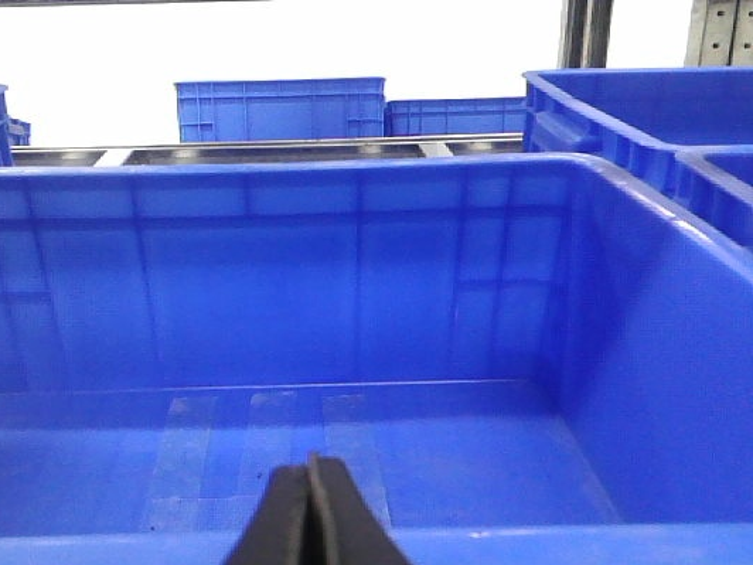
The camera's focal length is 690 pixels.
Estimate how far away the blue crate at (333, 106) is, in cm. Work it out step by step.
Real span ≈ 36.6 cm
Opposite edges: (179, 112), (384, 107)
Span in pixels = √((384 − 179)² + (112 − 107)²) = 205 px
Distance from the camera = focal length × real span / span in pixels = 690 × 36.6 / 205 = 123.2 cm
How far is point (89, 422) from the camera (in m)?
0.45
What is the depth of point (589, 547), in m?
0.14
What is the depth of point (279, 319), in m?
0.45
